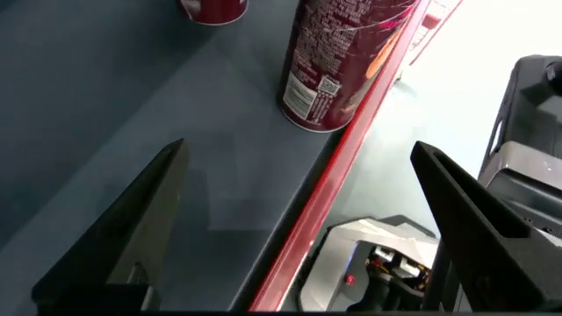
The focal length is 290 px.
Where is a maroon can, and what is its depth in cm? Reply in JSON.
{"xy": [346, 30], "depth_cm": 14.7}
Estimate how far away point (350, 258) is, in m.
0.932
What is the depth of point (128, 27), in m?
0.241
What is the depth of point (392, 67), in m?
0.281
